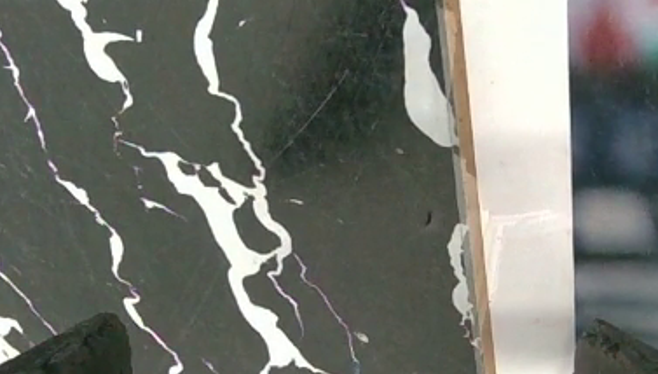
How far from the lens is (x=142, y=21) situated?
153mm

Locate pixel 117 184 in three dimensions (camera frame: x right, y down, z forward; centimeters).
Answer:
(-4.9, 0.0, 17.8)

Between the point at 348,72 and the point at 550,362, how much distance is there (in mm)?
72

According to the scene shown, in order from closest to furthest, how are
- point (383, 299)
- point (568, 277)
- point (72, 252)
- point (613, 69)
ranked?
point (613, 69) → point (568, 277) → point (383, 299) → point (72, 252)

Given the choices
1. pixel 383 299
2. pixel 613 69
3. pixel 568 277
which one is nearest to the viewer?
pixel 613 69

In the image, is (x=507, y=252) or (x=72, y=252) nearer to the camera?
(x=507, y=252)

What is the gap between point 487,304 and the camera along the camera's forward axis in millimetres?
152

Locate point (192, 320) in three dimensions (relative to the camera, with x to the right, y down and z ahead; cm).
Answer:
(-3.5, 3.4, 19.3)

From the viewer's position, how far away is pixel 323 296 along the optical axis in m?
0.173

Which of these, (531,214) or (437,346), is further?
(437,346)

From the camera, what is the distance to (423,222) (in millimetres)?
154

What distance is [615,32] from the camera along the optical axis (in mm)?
118

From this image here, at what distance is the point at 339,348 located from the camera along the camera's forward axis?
0.592ft

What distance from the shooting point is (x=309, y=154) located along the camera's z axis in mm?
155

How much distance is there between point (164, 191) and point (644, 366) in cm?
10.9

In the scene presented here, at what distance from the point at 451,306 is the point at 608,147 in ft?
0.171

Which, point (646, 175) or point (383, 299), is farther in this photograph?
point (383, 299)

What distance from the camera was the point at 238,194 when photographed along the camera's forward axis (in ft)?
0.547

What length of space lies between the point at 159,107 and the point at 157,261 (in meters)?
0.043

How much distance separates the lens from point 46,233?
195 mm

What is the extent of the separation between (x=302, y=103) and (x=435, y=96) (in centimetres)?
2.7

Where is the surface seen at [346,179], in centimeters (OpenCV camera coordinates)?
(0.4, -0.1, 15.5)
